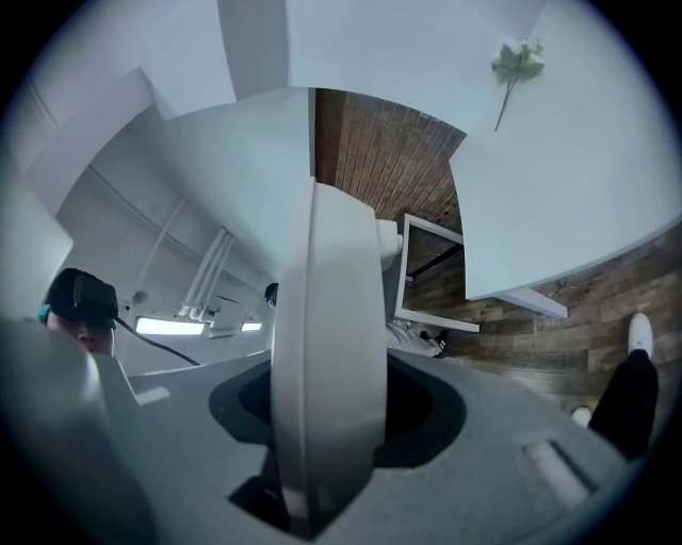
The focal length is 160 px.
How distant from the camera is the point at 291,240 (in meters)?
0.081
